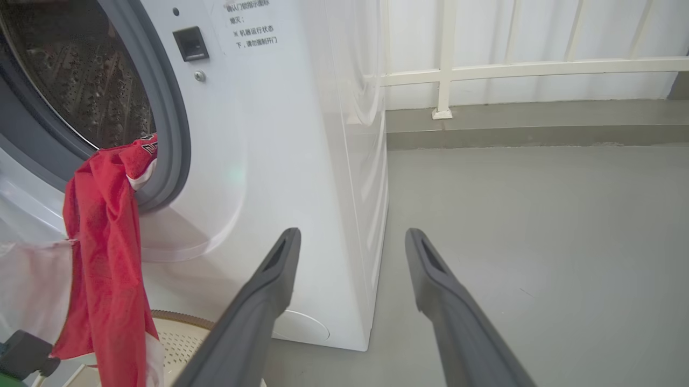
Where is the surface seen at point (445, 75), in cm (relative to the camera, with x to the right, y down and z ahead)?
(37.3, -50.7, 95.5)

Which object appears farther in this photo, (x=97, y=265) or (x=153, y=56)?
(x=97, y=265)

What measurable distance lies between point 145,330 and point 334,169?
26.9cm

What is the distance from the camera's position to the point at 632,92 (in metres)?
0.916

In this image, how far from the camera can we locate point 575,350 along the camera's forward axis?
0.398m

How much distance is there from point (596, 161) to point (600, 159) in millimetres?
17

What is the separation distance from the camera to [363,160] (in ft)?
1.116

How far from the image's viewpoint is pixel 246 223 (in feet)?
0.912

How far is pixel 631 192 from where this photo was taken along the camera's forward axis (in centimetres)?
65.4

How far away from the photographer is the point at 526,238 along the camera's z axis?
59.1cm

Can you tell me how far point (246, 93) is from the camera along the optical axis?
0.620ft

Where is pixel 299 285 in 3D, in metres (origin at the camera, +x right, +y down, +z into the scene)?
(-0.056, 0.090, 0.331)

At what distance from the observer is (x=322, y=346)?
0.463m

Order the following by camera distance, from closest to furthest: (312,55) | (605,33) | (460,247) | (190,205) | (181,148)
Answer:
(312,55) < (181,148) < (190,205) < (460,247) < (605,33)

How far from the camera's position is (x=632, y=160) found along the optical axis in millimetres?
757

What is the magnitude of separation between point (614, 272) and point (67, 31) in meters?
1.105

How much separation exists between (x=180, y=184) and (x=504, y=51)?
3.652 feet

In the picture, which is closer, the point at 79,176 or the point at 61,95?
the point at 79,176

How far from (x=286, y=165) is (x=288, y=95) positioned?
58 mm

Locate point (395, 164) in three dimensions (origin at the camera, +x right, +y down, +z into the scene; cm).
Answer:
(18.6, -17.4, 93.7)

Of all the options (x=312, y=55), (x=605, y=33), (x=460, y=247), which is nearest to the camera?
(x=312, y=55)

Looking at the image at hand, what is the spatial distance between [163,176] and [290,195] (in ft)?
0.489

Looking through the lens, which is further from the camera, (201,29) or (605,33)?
(605,33)
